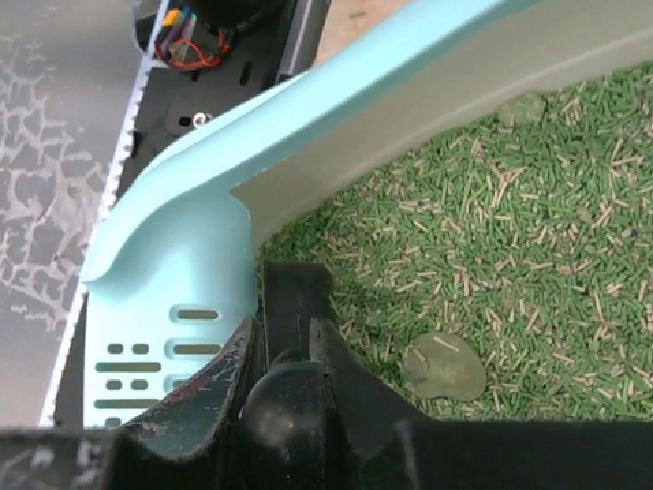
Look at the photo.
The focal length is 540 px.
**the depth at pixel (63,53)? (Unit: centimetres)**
~42.1 centimetres

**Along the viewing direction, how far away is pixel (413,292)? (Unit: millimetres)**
~240 millimetres

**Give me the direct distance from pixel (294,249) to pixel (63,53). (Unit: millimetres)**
~285 millimetres

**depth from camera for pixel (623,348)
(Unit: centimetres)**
~21.3 centimetres

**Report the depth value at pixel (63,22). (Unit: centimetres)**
~42.9 centimetres

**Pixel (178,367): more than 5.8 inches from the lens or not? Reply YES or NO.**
YES

